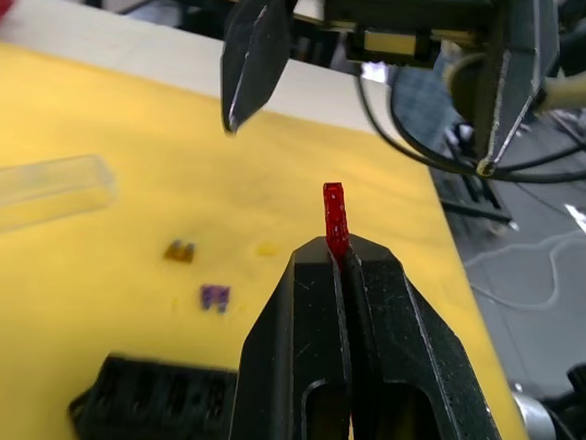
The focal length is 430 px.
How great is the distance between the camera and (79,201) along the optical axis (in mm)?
317

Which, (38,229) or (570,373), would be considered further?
(570,373)

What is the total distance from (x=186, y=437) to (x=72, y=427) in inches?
2.23

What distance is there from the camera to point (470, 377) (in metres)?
0.061

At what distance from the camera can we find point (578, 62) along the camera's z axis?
27.2cm

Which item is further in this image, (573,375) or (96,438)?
(573,375)

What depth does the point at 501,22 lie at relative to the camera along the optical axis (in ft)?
0.382

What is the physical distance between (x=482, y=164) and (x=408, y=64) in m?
0.066

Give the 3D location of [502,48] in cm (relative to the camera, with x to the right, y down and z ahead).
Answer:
(5.5, -4.5, 11.1)

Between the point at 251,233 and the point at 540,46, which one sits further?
the point at 251,233

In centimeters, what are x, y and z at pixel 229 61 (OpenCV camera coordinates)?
(-1.8, -4.6, 12.3)

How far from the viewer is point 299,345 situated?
0.198 feet

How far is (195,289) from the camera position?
0.284m

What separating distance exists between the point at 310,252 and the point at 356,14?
0.101 m

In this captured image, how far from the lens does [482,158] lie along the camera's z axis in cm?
10.1

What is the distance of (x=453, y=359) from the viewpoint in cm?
6.2

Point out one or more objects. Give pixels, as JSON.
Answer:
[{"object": "clear cover", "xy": [32, 192]}]
